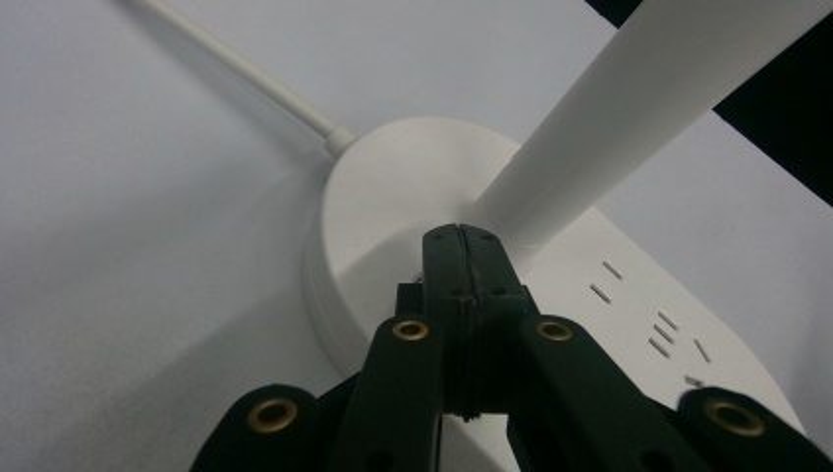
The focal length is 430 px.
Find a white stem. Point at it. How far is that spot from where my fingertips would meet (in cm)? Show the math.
Where the fingertips would meet: at (453, 264), depth ≈ 11.4 cm
White stem: at (690, 46), depth ≈ 6.7 cm
Ahead = object depth - fingertip depth = 6.7 - 11.4 = -4.7 cm
Right of the fingertips ≈ 3.4 cm
Down from the fingertips ≈ -3.7 cm
Distance = sqrt(ahead^2 + right^2 + down^2) = sqrt((-4.7)^2 + 3.4^2 + (-3.7)^2) = 6.9 cm
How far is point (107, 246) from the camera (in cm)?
11.7
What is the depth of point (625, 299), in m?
0.137
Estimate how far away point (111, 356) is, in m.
0.104
